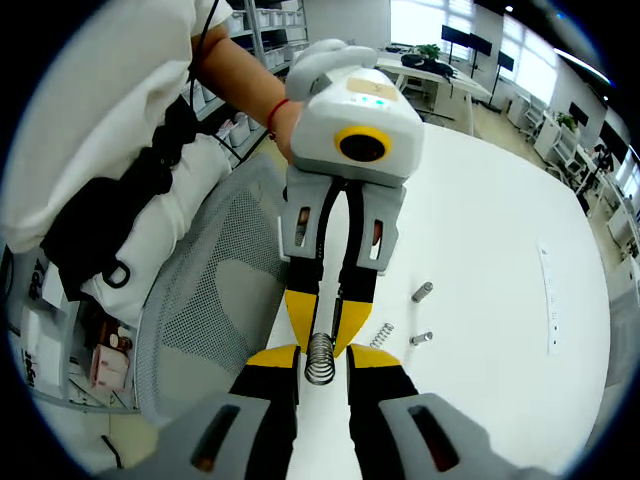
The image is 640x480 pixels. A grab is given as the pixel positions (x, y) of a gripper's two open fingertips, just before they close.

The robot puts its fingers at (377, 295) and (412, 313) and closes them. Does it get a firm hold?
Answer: No

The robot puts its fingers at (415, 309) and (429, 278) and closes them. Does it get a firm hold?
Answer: Yes

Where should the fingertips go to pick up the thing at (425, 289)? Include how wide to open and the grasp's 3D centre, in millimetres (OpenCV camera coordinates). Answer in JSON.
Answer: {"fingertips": [[415, 307], [426, 279]], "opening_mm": 51, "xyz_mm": [148, 69, 291]}

